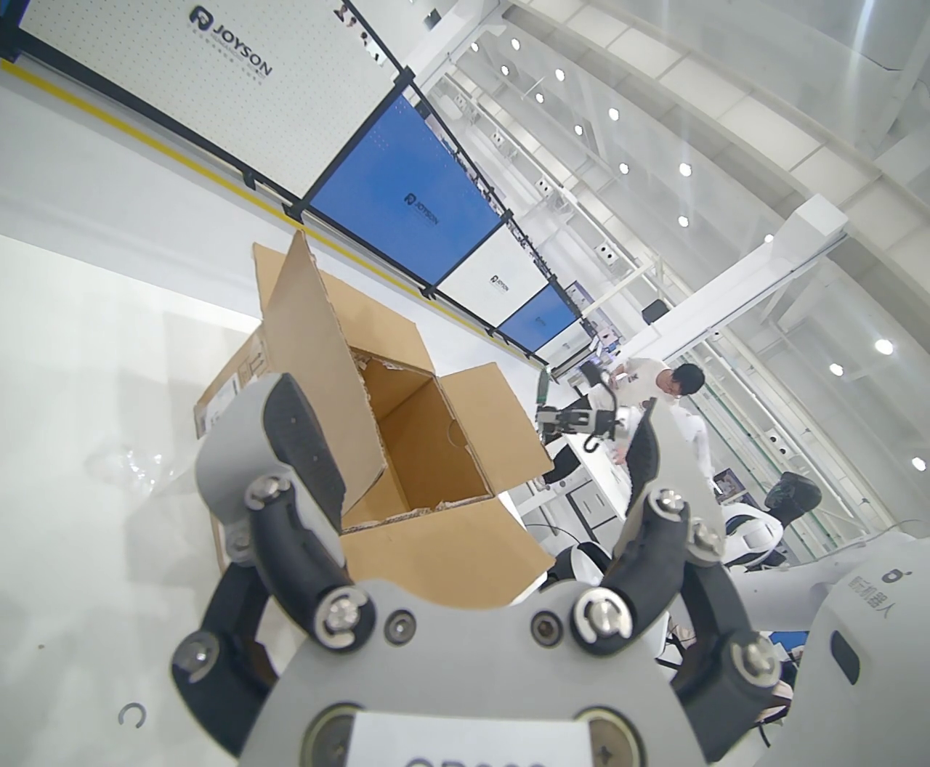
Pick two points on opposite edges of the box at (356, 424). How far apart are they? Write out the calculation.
Physical size ≈ 46.0 cm
Edges: (242, 346), (549, 557)
Size in pixels = sqrt((549 - 242)^2 + (557 - 346)^2) = 373 px
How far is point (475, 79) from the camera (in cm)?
699.8
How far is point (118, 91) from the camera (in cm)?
147.5
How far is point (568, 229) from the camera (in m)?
7.059
